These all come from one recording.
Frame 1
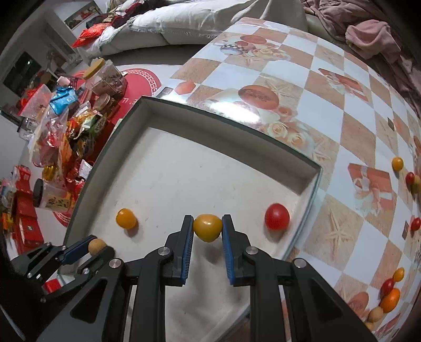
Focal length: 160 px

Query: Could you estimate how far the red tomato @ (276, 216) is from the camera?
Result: In camera coordinates, the red tomato @ (276, 216) has a depth of 0.120 m.
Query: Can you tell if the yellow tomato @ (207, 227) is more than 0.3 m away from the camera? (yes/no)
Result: No
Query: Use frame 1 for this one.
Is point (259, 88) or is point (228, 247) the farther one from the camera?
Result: Of point (259, 88) and point (228, 247), the camera is farther from point (259, 88).
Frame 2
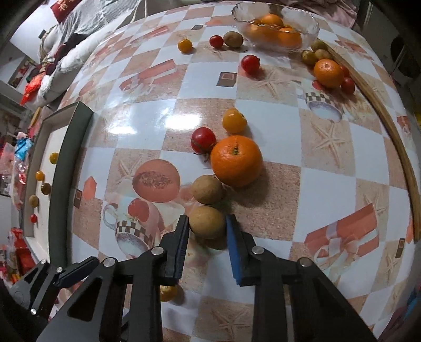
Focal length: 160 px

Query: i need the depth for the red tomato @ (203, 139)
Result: The distance from the camera to the red tomato @ (203, 139) comes out to 0.127 m.
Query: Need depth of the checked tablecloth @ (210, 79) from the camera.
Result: In this image, the depth of the checked tablecloth @ (210, 79) is roughly 0.160 m.
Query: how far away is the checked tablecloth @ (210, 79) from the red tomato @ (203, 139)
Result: The red tomato @ (203, 139) and the checked tablecloth @ (210, 79) are 0.089 m apart.
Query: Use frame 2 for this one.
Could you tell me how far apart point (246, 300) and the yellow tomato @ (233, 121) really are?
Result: The real-world distance between point (246, 300) and the yellow tomato @ (233, 121) is approximately 0.156 m.
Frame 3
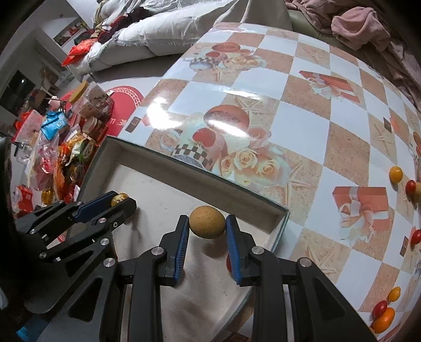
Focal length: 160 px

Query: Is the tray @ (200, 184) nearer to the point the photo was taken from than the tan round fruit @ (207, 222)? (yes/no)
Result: No
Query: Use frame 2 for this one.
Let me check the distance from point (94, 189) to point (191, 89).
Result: The vector from point (94, 189) to point (191, 89) has a length of 0.167 m.
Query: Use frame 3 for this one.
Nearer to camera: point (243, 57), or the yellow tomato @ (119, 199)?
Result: Depth-wise, of point (243, 57) and the yellow tomato @ (119, 199), the nearer is the yellow tomato @ (119, 199).
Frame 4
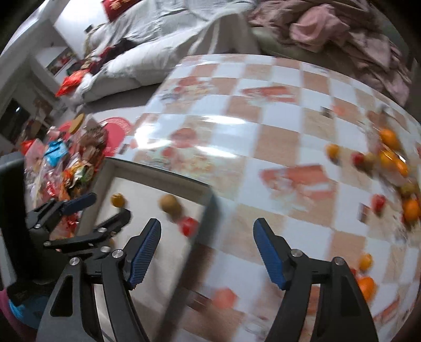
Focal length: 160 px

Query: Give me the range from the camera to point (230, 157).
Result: Point (230, 157) lies at roughly 0.222 m from the camera.
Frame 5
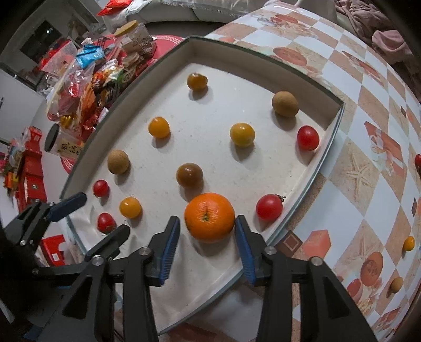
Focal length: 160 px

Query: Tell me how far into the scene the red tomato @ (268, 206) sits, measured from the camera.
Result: Measured from the camera, the red tomato @ (268, 206) is 0.114 m away.
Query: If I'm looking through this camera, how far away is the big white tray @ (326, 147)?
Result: The big white tray @ (326, 147) has a depth from the camera of 0.100 m.
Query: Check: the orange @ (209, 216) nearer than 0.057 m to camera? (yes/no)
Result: No
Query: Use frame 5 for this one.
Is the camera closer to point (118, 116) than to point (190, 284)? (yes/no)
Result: No
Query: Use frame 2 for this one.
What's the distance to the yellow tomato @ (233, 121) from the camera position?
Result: Judging by eye, the yellow tomato @ (233, 121) is 0.126 m from the camera.
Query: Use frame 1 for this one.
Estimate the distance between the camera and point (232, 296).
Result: In camera coordinates, point (232, 296) has a depth of 0.122 m.
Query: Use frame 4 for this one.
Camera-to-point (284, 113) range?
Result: Point (284, 113) appears at a camera distance of 0.227 m.
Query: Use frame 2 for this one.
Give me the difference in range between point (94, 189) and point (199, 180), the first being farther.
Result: The front-to-back separation from point (199, 180) back to point (94, 189) is 0.048 m.
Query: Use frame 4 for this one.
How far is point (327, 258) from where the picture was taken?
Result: The estimated depth of point (327, 258) from the camera is 0.135 m.
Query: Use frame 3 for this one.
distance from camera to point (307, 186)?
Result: Point (307, 186) appears at a camera distance of 0.131 m.
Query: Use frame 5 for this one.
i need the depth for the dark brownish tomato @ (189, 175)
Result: Along the camera's viewing axis, the dark brownish tomato @ (189, 175) is 0.129 m out.
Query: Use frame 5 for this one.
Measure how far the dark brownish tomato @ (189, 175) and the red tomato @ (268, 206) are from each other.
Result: The actual distance between the dark brownish tomato @ (189, 175) and the red tomato @ (268, 206) is close to 0.067 m.
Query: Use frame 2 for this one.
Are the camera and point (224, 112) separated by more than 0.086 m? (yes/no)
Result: Yes
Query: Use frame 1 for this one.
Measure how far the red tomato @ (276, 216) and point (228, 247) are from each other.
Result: The 3D distance between the red tomato @ (276, 216) and point (228, 247) comes to 0.058 m.
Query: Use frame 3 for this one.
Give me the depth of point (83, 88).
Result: The z-distance from the camera to point (83, 88) is 0.394 m.
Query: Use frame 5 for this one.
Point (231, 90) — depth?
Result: The z-distance from the camera to point (231, 90) is 0.161 m.
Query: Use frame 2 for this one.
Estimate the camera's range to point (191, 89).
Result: The scene depth at point (191, 89) is 0.162 m.
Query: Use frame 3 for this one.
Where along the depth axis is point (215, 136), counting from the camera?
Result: Relative to the camera, point (215, 136) sits at a depth of 0.169 m.
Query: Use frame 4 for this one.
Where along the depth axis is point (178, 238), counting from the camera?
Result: The camera is separated from point (178, 238) by 0.196 m.
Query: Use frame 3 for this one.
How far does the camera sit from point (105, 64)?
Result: Point (105, 64) has a depth from the camera of 1.229 m.
